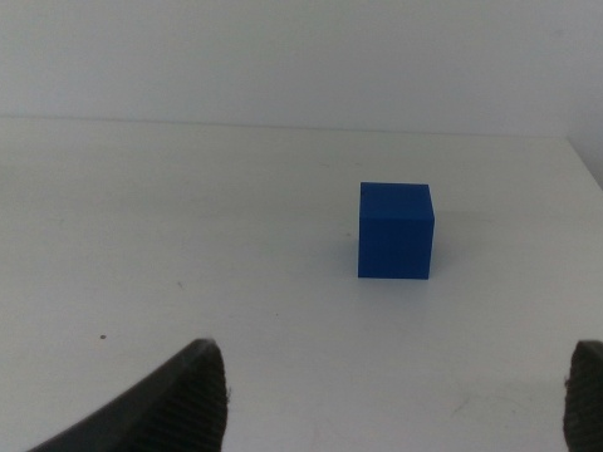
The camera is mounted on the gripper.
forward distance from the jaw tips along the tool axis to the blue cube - 26 cm
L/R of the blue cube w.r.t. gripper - right
